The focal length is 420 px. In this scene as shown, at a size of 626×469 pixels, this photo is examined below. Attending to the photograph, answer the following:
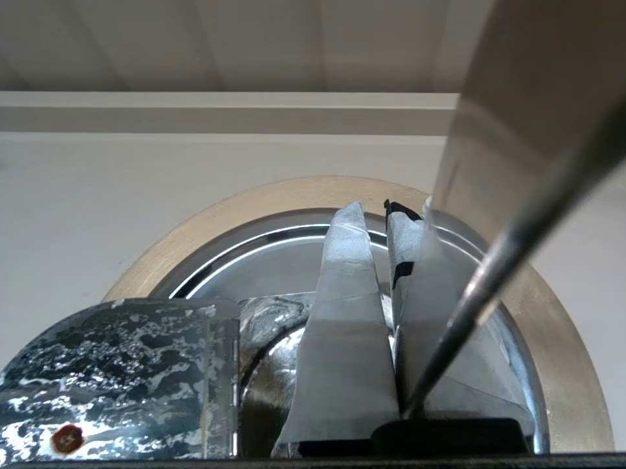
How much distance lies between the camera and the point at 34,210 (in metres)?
0.313

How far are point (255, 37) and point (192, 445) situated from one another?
23.8 cm

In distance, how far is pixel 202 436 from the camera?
19.8 cm

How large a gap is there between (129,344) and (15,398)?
4.8cm

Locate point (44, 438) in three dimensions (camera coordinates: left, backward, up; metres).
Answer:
(0.115, -0.188, -0.088)

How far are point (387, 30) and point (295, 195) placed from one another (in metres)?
0.119

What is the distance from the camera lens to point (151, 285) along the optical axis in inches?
10.07

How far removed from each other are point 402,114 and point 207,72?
142 mm

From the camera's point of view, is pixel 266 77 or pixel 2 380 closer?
pixel 2 380

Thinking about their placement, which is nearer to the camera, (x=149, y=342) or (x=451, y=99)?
(x=149, y=342)

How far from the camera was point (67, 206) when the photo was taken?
312mm

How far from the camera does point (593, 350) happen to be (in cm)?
23.0

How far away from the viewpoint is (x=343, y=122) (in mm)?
300

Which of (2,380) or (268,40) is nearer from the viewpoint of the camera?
(2,380)

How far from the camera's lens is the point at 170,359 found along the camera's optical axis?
0.212 m

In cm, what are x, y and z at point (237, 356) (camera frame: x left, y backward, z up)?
(3.9, -22.2, -6.4)

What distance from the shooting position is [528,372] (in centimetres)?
22.3
